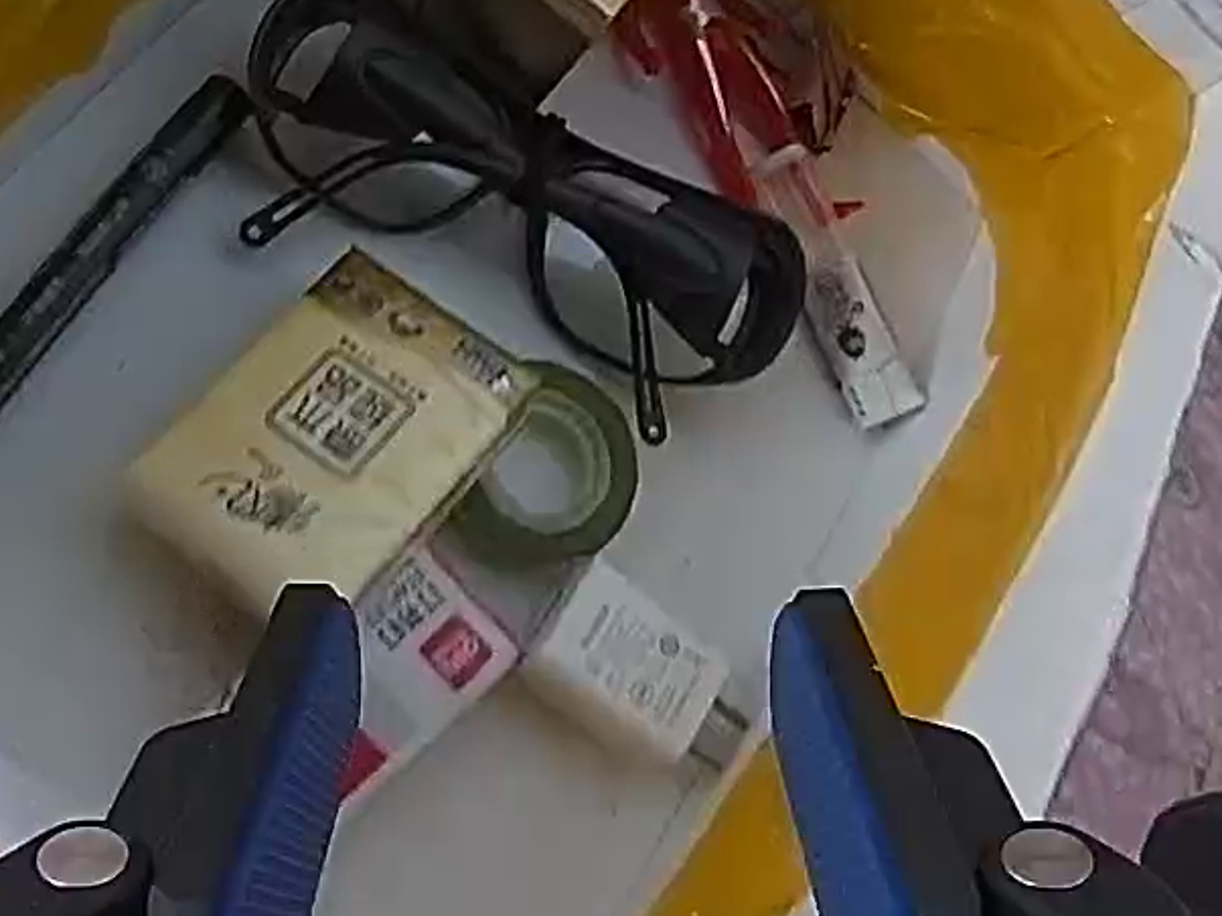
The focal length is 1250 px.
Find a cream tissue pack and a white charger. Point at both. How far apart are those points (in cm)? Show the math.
Cream tissue pack: pixel (321, 446), depth ~ 24.4 cm
White charger: pixel (635, 690), depth ~ 26.6 cm
Gap in the image plane ~ 8.6 cm
Depth gap = 26.6 - 24.4 = 2.2 cm
Total distance = sqrt(gap in the image plane**2 + depth gap**2) = sqrt(8.6**2 + 2.2**2) = 8.9 cm
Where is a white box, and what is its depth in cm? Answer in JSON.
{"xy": [1121, 548], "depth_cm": 20.6}
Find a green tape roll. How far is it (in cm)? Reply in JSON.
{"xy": [564, 477], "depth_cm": 29.3}
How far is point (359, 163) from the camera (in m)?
0.289
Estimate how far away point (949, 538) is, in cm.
27.2
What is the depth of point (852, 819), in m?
0.086
